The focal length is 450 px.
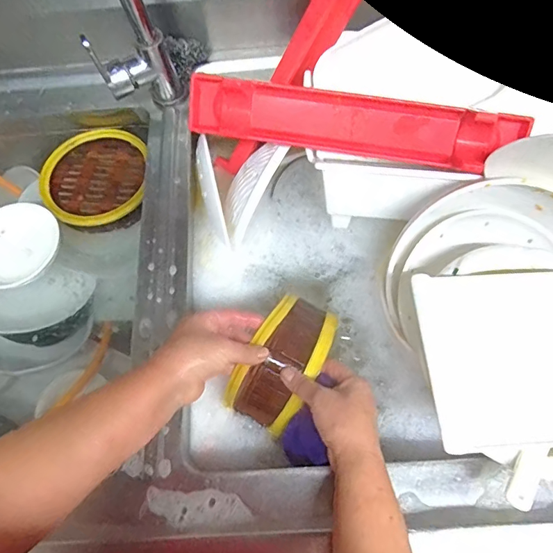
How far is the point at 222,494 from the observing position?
44.8cm

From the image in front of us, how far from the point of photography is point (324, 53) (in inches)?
21.84

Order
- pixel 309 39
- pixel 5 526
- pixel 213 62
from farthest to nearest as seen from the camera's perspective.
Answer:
pixel 213 62, pixel 309 39, pixel 5 526

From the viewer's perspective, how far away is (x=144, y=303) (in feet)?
1.757

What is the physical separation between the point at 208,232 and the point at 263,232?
7.6 cm

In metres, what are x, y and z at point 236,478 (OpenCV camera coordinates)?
(-0.040, 0.204, 0.453)

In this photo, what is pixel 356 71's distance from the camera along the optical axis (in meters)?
0.564

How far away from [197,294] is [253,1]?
41.8 cm

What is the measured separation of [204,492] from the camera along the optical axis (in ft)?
1.474

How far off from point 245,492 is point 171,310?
0.711ft

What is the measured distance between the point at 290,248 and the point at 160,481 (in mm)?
328

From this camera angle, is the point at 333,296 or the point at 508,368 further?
the point at 333,296

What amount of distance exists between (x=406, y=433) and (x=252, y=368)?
0.190 metres

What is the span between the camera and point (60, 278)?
1.990ft

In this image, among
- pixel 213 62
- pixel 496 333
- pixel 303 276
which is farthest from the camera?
pixel 213 62

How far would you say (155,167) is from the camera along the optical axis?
614mm

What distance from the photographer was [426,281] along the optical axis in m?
0.473

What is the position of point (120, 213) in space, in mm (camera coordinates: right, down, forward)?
(-223, -90, 641)

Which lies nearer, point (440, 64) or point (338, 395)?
point (338, 395)

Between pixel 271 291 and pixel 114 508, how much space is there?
0.302 metres

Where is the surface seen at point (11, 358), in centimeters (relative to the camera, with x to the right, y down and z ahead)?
(-34.9, 10.7, 59.0)

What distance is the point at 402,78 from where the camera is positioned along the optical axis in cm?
55.8

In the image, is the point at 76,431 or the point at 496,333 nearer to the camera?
the point at 76,431
